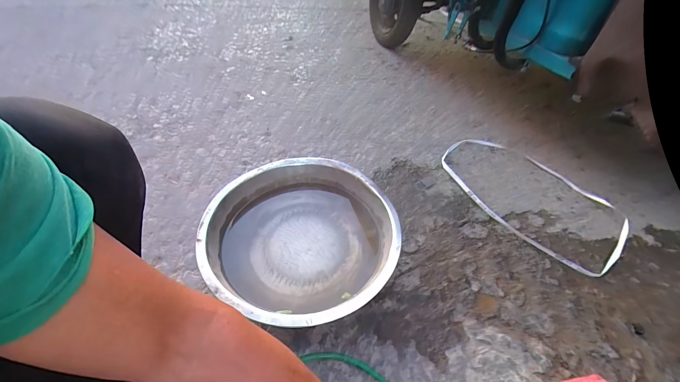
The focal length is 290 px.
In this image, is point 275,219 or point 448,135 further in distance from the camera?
point 448,135

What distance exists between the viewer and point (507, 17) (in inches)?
34.56

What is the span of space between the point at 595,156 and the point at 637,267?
44.4 centimetres

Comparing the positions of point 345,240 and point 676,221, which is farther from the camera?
point 676,221

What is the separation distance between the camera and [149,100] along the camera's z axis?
3.475 feet

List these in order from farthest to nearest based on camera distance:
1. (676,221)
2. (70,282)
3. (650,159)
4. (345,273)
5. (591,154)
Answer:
(591,154), (650,159), (676,221), (345,273), (70,282)

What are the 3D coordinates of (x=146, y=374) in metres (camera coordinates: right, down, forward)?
(-0.154, 0.146, 0.231)

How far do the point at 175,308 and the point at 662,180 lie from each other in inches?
50.35

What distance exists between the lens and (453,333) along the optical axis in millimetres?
533

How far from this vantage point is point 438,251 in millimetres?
659

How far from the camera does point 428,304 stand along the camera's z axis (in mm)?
567

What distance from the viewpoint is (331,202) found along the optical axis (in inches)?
27.11

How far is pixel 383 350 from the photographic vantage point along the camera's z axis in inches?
19.92

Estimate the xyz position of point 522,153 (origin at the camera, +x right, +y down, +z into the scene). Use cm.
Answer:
(59.7, -12.4, 95.1)

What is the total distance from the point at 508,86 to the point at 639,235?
2.793ft

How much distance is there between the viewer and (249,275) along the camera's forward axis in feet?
1.83

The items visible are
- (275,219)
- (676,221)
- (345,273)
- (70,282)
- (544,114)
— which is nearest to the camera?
(70,282)

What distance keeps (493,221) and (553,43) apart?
63.9cm

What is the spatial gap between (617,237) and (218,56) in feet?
5.28

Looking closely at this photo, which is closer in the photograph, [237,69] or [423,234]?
[423,234]

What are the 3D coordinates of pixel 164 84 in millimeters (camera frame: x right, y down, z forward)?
(-687, -416, 1143)

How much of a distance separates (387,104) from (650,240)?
86.1cm

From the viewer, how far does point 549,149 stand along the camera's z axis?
987 millimetres
